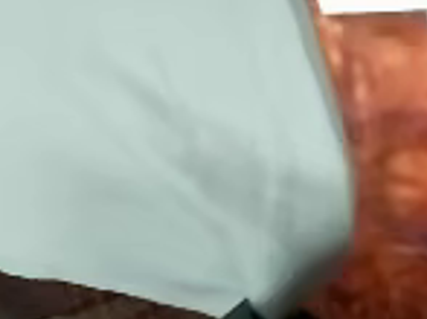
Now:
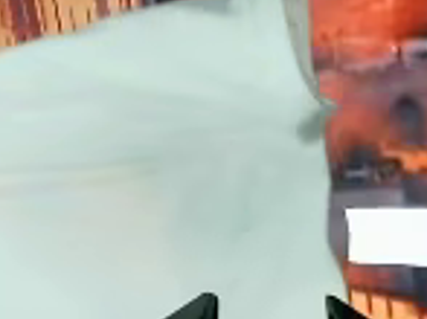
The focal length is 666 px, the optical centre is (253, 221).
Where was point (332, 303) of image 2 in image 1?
on the gripper
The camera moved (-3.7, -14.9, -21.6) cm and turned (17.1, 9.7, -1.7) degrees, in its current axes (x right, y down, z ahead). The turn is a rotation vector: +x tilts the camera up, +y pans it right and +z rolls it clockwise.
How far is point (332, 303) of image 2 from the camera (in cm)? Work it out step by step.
In image 1: it moves with the camera, so can't triangulate
Estimated depth ≈ 16.0 cm
